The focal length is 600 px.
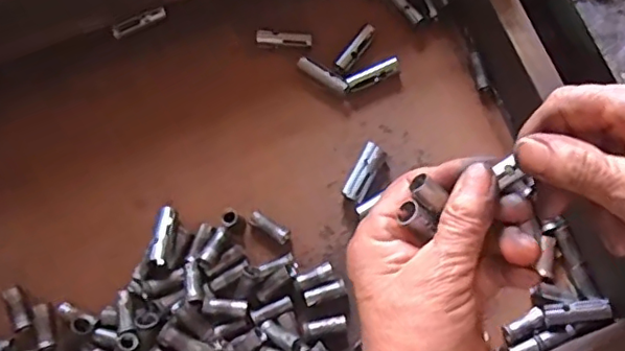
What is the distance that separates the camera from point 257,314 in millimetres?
358

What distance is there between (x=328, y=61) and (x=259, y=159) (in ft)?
0.26

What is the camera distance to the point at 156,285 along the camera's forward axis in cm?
35.9

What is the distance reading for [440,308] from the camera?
0.25 metres

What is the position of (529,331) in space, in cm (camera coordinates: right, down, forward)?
(12.6, 9.1, 34.4)

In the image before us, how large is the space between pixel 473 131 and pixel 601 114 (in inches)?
5.29

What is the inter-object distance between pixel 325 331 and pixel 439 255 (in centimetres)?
12.1

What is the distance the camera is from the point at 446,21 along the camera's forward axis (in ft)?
1.31

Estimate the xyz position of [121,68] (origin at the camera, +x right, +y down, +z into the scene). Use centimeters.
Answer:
(-12.6, -7.2, 41.2)

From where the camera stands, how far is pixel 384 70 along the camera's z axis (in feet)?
1.28

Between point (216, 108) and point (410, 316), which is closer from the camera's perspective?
point (410, 316)

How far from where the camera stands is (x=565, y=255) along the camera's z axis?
354 millimetres

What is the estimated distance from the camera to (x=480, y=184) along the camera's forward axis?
265mm

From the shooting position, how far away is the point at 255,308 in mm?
355

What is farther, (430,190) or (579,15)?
(579,15)

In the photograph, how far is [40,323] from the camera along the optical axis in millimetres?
365

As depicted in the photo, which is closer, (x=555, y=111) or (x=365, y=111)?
(x=555, y=111)

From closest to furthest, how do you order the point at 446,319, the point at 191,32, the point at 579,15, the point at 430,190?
the point at 446,319
the point at 430,190
the point at 579,15
the point at 191,32

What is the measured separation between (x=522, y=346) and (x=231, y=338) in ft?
0.54

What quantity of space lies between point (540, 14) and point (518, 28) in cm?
9.0

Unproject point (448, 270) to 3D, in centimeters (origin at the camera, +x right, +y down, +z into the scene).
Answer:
(5.8, 4.0, 25.2)

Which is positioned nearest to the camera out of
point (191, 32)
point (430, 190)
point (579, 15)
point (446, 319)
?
point (446, 319)

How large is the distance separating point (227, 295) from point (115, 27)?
0.19 metres
